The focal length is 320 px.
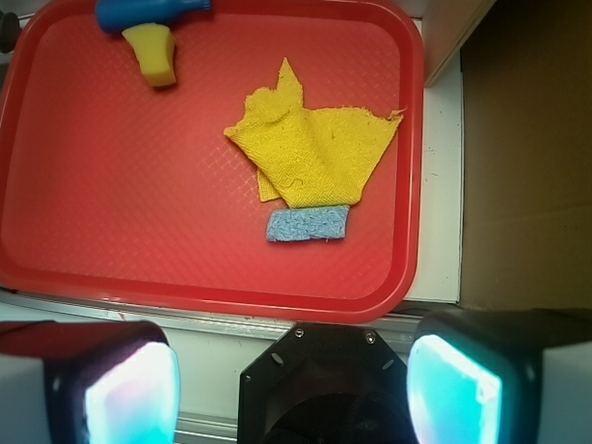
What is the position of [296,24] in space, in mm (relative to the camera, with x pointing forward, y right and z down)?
(343, 1, -217)

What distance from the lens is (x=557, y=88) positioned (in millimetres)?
211

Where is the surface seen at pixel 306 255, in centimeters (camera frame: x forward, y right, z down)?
(32.1, 1.0, 3.3)

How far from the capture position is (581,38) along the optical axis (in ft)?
0.602

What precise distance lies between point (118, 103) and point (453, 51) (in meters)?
0.342

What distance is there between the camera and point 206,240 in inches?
12.60

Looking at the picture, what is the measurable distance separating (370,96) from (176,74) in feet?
0.688

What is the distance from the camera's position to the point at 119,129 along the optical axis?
0.329m

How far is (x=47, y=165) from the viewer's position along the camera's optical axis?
32.3cm

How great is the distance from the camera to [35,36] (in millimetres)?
324

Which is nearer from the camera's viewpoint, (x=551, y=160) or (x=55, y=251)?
(x=551, y=160)

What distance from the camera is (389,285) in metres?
0.316

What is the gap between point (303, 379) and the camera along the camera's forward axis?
0.835ft

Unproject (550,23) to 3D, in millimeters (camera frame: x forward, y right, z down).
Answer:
(212, 185, -144)

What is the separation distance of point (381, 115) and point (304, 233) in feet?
0.497

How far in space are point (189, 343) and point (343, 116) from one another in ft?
0.926

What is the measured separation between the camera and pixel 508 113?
0.883 ft

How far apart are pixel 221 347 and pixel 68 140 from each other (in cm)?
27.7

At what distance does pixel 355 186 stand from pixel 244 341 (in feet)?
0.629

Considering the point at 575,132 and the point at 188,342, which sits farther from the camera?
the point at 188,342

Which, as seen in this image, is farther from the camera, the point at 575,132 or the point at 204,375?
the point at 204,375
